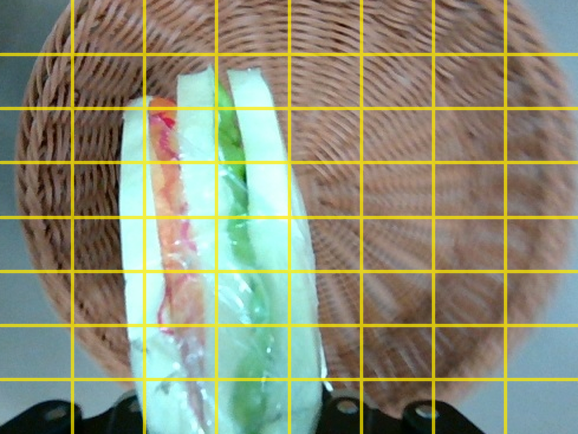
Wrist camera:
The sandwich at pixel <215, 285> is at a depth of 10.2 cm.
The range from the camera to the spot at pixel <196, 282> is 10.2 cm.
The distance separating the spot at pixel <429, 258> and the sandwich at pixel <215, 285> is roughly 20.9 cm.
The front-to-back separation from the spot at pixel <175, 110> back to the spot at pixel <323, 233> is 16.5 cm.
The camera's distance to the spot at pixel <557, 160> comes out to 22.6 cm.
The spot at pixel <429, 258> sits 28.4 cm from the camera.
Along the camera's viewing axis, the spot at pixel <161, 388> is 9.8 cm out.
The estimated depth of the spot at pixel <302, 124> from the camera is 26.9 cm.
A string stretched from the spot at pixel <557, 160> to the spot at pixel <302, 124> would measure 13.5 cm.
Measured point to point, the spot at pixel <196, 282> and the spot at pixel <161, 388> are 2.4 cm apart.
